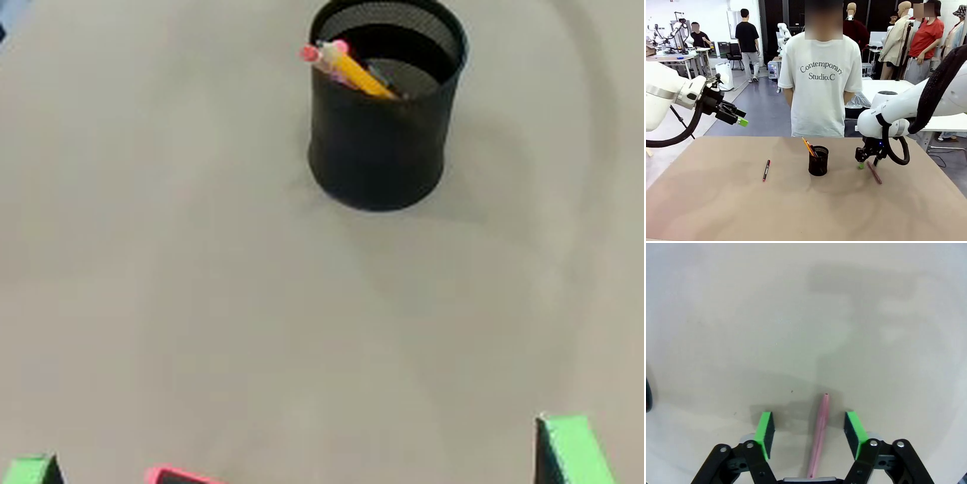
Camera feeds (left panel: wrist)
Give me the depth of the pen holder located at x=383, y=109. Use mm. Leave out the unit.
423

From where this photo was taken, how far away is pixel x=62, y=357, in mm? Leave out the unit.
448

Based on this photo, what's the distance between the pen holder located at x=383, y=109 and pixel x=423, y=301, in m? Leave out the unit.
0.111

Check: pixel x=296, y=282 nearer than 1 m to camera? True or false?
true

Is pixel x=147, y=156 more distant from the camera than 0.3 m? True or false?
true

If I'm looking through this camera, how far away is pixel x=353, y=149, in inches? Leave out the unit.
18.0

